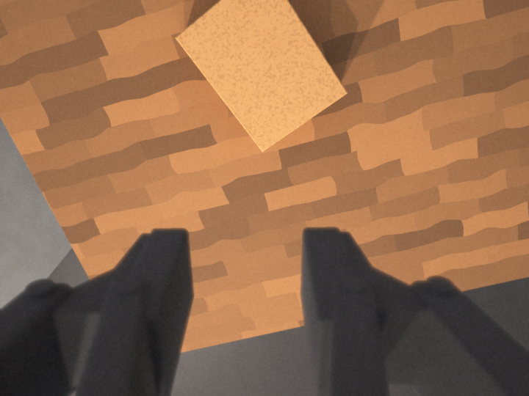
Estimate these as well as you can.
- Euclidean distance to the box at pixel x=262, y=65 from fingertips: 244 mm
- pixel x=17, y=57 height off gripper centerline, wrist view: up: 17 mm
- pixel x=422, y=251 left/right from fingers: right: 164 mm
